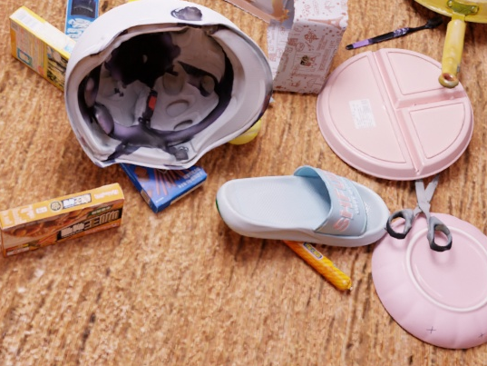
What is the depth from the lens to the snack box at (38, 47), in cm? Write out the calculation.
Opposite edges: (19, 8), (63, 88)
Actual size parallel to the image plane ≈ 12.9 cm
Size in pixels = √((63 − 19)² + (88 − 8)²) = 91 px
Focal length ≈ 830 px
Depth = focal length × actual size / size in pixels = 830 × 12.9 / 91 = 117.7 cm
